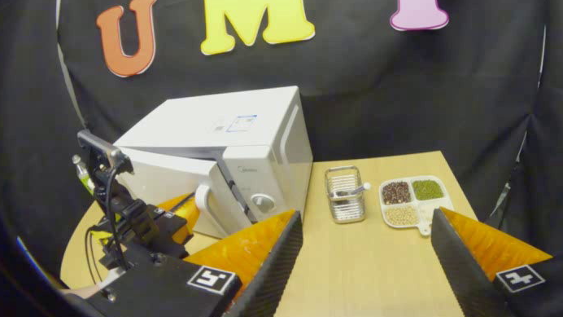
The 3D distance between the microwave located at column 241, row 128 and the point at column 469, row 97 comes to twenty-seven inches.
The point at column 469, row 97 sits twenty-five inches from the camera.
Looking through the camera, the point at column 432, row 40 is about twenty-two inches away.
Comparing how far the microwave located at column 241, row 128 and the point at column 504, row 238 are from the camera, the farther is the microwave located at column 241, row 128.
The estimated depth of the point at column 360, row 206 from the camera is twenty-one inches.
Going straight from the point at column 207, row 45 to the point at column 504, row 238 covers thirty-three inches.
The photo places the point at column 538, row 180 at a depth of twenty-four inches.
